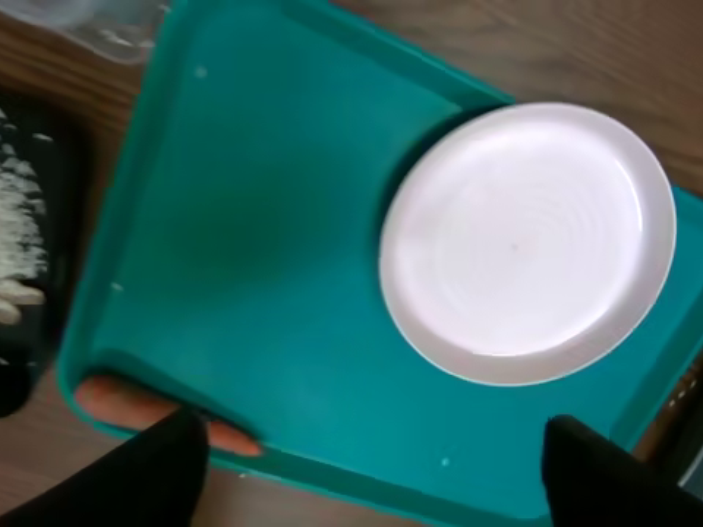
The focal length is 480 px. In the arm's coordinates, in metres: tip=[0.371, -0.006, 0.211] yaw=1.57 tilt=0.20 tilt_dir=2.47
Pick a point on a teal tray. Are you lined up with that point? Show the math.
Teal tray: pixel (295, 107)
Going straight down, the gripper lands at: (331, 218)
Gap right in the image ≈ -0.020 m
Gap up in the image ≈ 0.066 m
Image right, in the arm's axes = (cos(yaw), sin(yaw)) = (cos(1.57), sin(1.57)) = (0.001, 1.000)
Image up, in the arm's axes = (-sin(yaw), cos(yaw)) = (-1.000, 0.001)
Move = gap right × image right + gap up × image up = -0.020 × (0.001, 1.000) + 0.066 × (-1.000, 0.001) = (-0.066, -0.020) m
New position = tip + move = (0.371, -0.006) + (-0.066, -0.020) = (0.305, -0.026) m
Length of the move = √((-0.066)² + (-0.020)²) = 0.069 m
Lined up (within 0.02 m)? 0.069 ≥ 0.02, so no
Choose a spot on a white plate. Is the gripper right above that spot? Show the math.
White plate: pixel (529, 232)
Going straight down, the gripper lands at: (331, 218)
Gap right in the image ≈ 0.130 m
Gap up in the image ≈ -0.011 m
Image right, in the arm's axes = (cos(yaw), sin(yaw)) = (cos(1.57), sin(1.57)) = (0.001, 1.000)
Image up, in the arm's axes = (-sin(yaw), cos(yaw)) = (-1.000, 0.001)
Move = gap right × image right + gap up × image up = 0.130 × (0.001, 1.000) + (-0.011) × (-1.000, 0.001) = (0.011, 0.130) m
New position = tip + move = (0.371, -0.006) + (0.011, 0.130) = (0.382, 0.124) m
Length of the move = √(0.011² + 0.130²) = 0.130 m
Lined up (within 0.02 m)? 0.130 ≥ 0.02, so no
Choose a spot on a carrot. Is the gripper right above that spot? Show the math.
Carrot: pixel (119, 403)
Going straight down, the gripper lands at: (331, 218)
Gap right in the image ≈ -0.137 m
Gap up in the image ≈ -0.112 m
Image right, in the arm's axes = (cos(yaw), sin(yaw)) = (cos(1.57), sin(1.57)) = (0.001, 1.000)
Image up, in the arm's axes = (-sin(yaw), cos(yaw)) = (-1.000, 0.001)
Move = gap right × image right + gap up × image up = -0.137 × (0.001, 1.000) + (-0.112) × (-1.000, 0.001) = (0.112, -0.137) m
New position = tip + move = (0.371, -0.006) + (0.112, -0.137) = (0.483, -0.143) m
Length of the move = √(0.112² + (-0.137)²) = 0.177 m
Lined up (within 0.02 m)? 0.177 ≥ 0.02, so no
